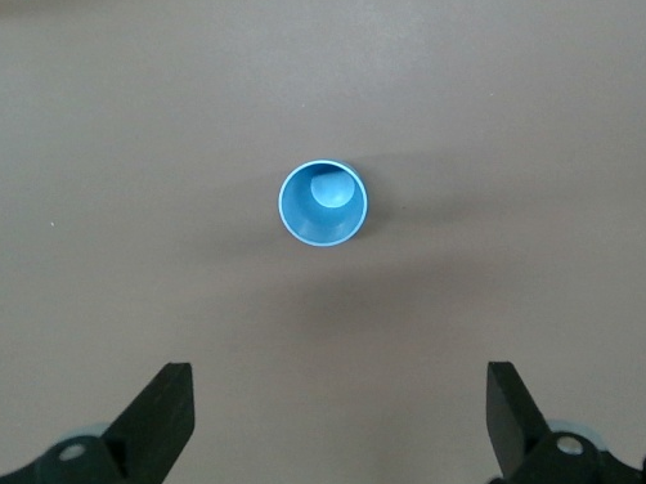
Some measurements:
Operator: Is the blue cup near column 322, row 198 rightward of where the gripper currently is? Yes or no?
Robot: no
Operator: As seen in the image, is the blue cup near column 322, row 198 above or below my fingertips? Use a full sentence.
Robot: In the image, the blue cup near column 322, row 198 is above the fingertips.
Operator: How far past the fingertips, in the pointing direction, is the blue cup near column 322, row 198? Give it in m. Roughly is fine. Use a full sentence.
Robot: Moving straight along its axis, the tool tip reaches the level of the blue cup near column 322, row 198 after 0.39 meters.
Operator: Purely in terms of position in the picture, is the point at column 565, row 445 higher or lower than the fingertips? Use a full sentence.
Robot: In the picture, the point at column 565, row 445 appears lower than the fingertips.
